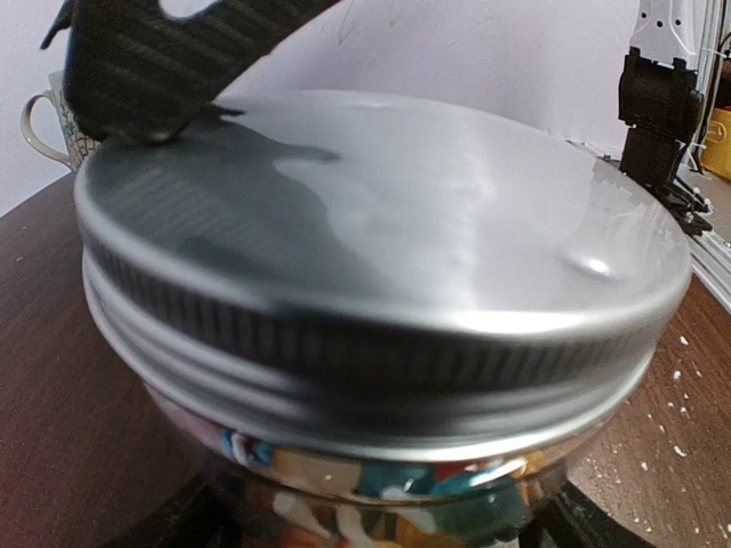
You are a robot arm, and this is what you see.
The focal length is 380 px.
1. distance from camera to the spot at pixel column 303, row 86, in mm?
506 mm.
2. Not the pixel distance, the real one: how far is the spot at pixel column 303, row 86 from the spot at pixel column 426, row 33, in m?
0.194 m.
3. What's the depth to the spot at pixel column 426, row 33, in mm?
459 mm.
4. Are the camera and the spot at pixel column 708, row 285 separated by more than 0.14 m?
Yes.
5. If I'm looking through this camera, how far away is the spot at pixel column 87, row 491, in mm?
97 mm.
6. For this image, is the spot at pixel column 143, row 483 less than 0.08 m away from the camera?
No.
